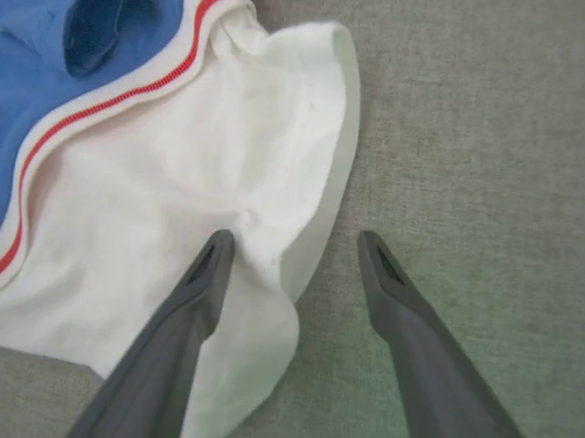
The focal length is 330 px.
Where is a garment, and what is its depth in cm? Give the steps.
Position in the image: (202, 147)
Opposite edges: (90, 366), (263, 29)
Size in the image = √((263 − 90)² + (366 − 29)²) = 379 px
Actual size ≈ 13.4 cm
Distance = focal length × actual size / size in the image = 330 × 13.4 / 379 = 11.7 cm
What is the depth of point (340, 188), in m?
0.111
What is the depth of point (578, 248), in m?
0.102
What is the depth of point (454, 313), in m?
0.105
